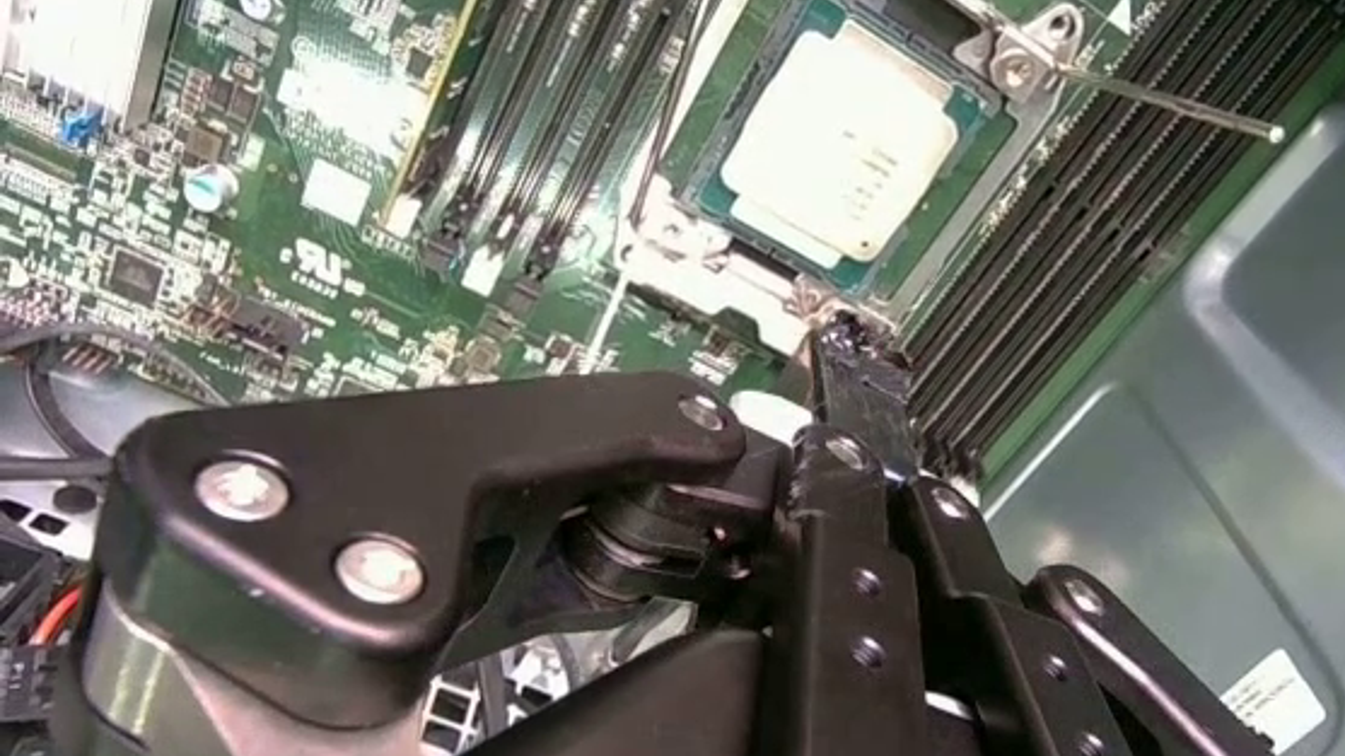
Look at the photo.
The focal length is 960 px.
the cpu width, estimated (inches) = 1.7
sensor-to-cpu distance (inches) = 8.2
